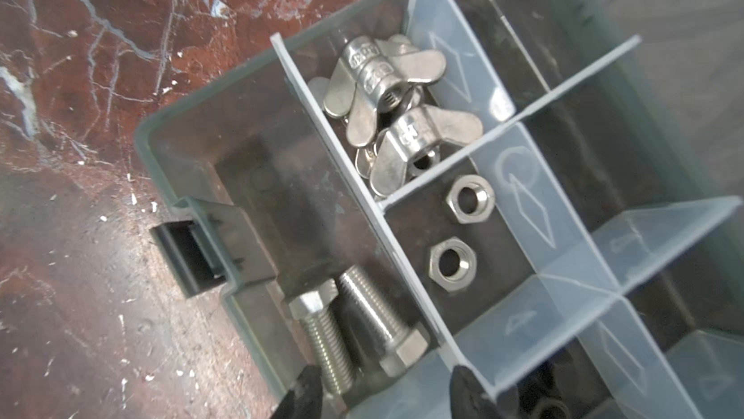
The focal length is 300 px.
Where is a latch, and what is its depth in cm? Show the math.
Position in the image: (196, 256)
Edge pixels: (171, 221), (208, 290)
Apparent span = sqrt((208 - 171)**2 + (290 - 221)**2) = 78 px
Real span ~ 2.7 cm
Depth = focal length * real span / apparent span = 300 * 2.7 / 78 = 10.4 cm
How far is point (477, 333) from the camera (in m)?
0.147
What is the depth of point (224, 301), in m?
0.112
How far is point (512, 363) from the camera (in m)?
0.111
